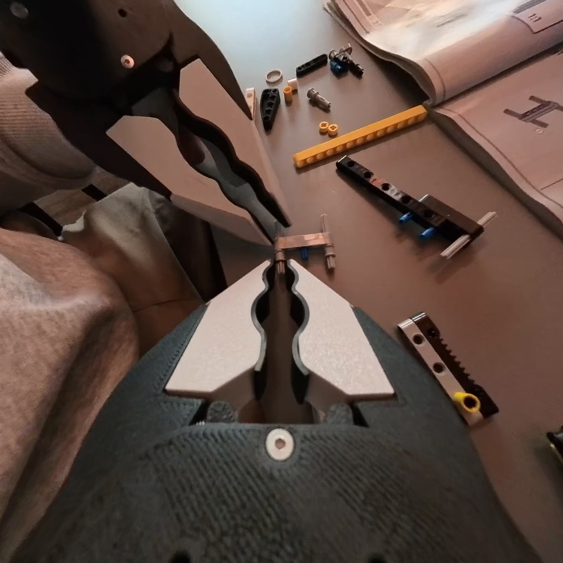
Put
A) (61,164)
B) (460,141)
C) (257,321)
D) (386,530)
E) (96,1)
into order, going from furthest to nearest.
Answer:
1. (61,164)
2. (460,141)
3. (96,1)
4. (257,321)
5. (386,530)

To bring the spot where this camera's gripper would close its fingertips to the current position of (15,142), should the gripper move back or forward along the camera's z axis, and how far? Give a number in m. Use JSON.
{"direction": "forward", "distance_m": 0.022}

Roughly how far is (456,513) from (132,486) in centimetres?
5.8

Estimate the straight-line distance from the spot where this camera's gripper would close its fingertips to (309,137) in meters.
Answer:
0.116

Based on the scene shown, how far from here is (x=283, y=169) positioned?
0.624 feet

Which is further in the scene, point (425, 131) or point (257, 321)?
point (425, 131)

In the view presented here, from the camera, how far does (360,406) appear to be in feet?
0.200

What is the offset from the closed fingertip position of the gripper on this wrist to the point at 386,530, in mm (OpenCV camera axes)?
(17, 56, -113)

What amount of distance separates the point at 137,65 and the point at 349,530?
0.187 m

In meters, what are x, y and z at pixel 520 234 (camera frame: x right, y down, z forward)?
(0.144, -0.028, 0.142)

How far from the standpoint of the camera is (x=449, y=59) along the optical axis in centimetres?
16.8

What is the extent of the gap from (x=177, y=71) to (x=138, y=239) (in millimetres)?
131

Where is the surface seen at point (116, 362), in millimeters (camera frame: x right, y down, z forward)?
(-106, 52, 152)

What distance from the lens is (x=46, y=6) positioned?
0.106 metres

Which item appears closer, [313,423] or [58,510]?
[58,510]

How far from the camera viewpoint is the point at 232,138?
135 millimetres

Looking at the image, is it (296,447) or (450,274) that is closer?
(296,447)

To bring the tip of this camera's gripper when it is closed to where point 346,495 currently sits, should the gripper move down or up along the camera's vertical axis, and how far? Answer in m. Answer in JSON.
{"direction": "down", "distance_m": 0.053}

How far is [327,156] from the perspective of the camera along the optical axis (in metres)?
0.184

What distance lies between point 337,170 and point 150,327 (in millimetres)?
183

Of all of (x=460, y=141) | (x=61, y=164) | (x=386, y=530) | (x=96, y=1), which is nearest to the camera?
(x=386, y=530)

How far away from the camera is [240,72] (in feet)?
0.778

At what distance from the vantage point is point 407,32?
0.199m

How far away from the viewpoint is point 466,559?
0.121 ft

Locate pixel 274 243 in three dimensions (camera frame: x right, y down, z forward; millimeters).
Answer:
(-5, -27, 170)

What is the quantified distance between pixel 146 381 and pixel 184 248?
0.474 feet

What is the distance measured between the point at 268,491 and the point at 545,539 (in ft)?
0.484
